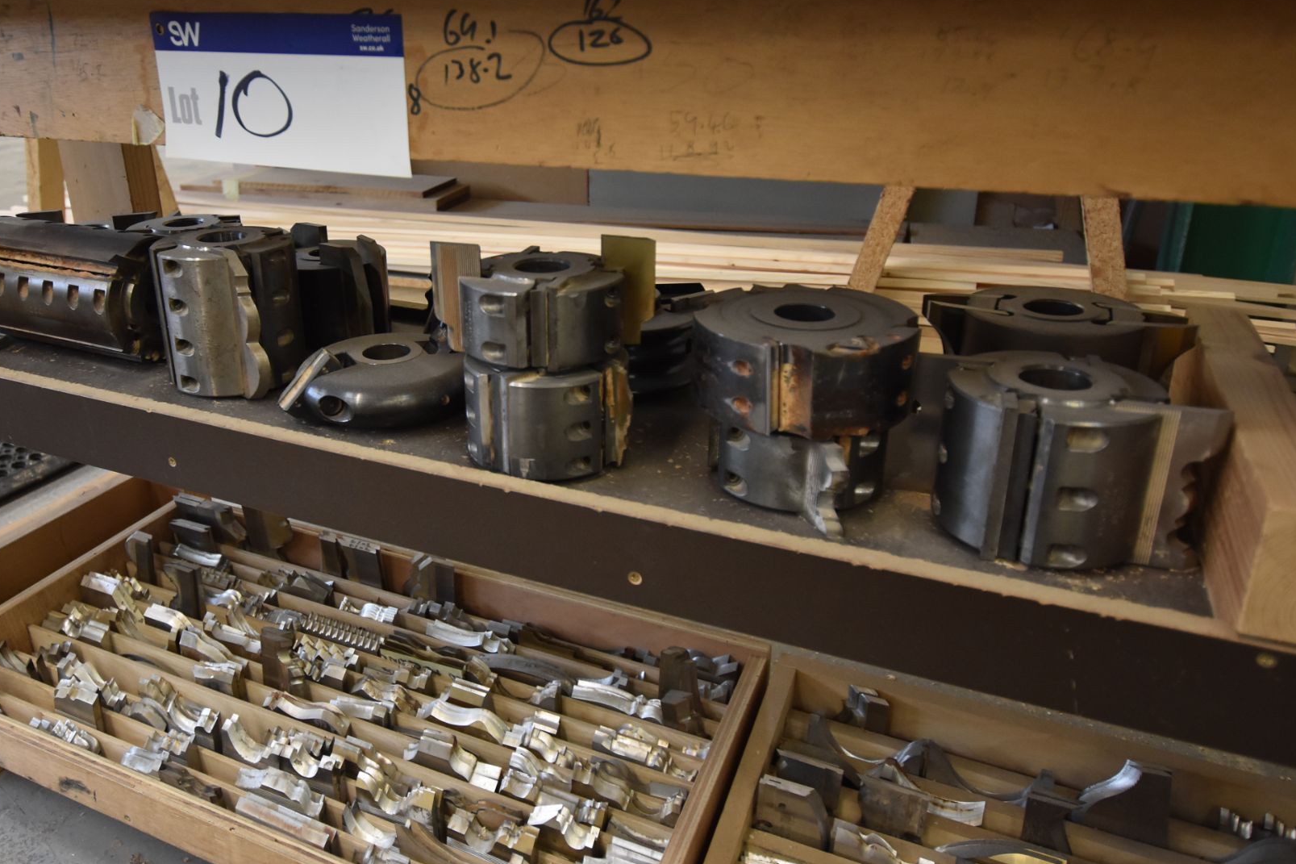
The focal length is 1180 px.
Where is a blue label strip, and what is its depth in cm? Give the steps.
Position in the image: (278, 34)
Edge pixels: (152, 31), (402, 34)
Span in pixels = √((402 − 152)² + (34 − 31)²) = 250 px
Physical span ≈ 20.5 cm
Distance from the camera = focal length × physical span / span in pixels = 1180 × 20.5 / 250 = 96.8 cm
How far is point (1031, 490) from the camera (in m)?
0.862
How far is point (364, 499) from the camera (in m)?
1.055
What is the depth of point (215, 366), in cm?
116.9
